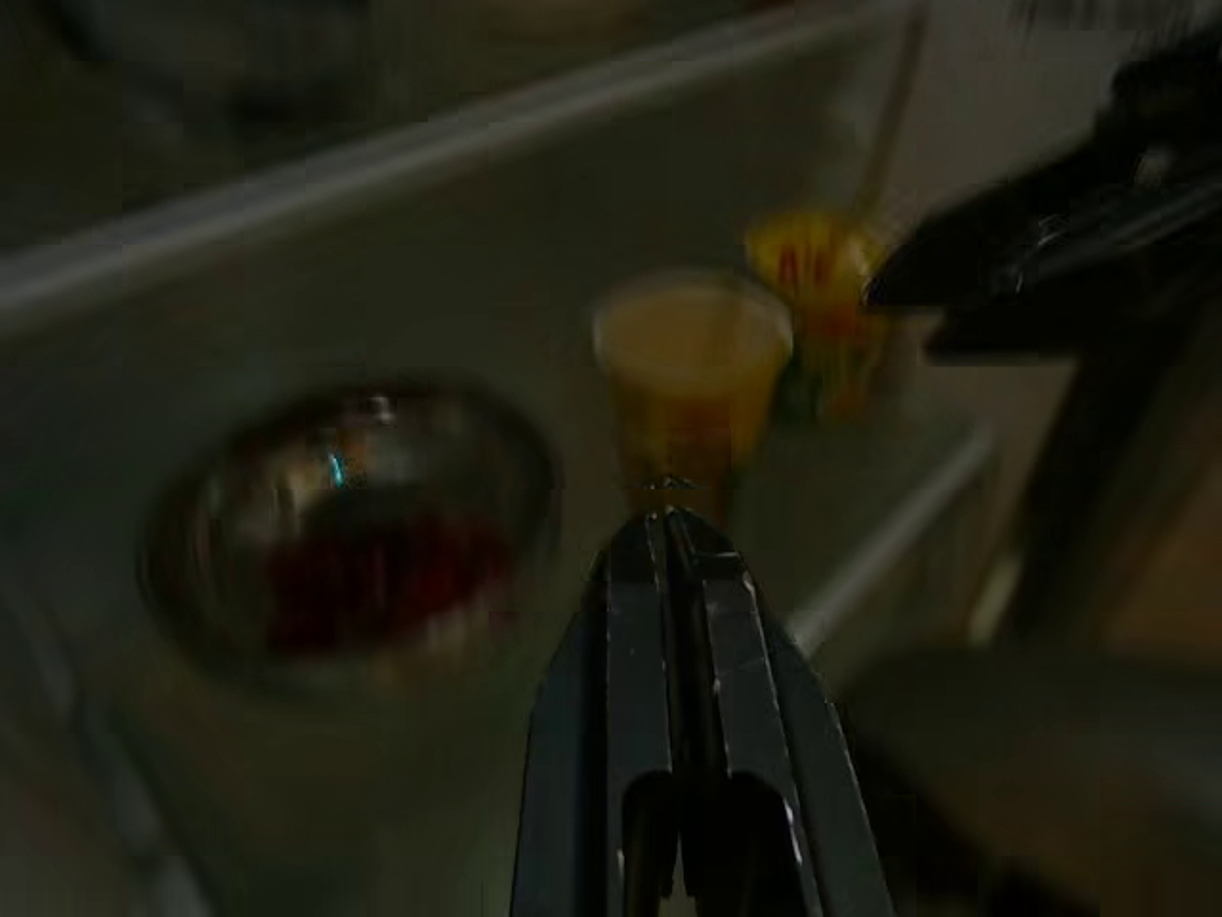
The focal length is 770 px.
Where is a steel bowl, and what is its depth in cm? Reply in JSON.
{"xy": [350, 459], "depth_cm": 37.2}
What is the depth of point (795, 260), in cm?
41.4
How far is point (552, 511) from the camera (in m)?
0.345
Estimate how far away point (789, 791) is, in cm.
6.4
